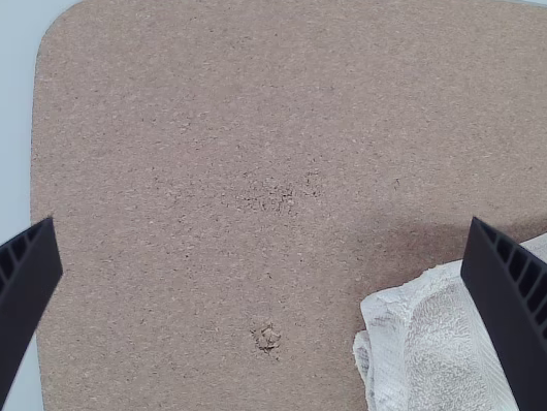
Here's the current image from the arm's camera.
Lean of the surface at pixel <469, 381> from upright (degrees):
81
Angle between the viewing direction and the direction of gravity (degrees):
9
